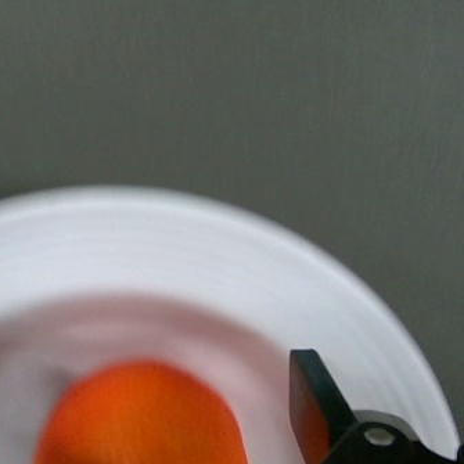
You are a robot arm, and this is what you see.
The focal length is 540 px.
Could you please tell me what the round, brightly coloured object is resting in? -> It is resting in a white dish.
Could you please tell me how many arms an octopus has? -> An octopus has eight arms.
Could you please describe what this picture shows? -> A round orange object sits in a white dish on a plain grey surface, with part of a black gripper visible at the lower right.
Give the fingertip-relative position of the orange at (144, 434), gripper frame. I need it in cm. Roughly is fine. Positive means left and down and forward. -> 0, 1, -2
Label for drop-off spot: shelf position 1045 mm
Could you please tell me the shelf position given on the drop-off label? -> The shelf position is 1045 mm.
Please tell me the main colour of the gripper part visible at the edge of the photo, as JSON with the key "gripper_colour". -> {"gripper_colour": "black"}
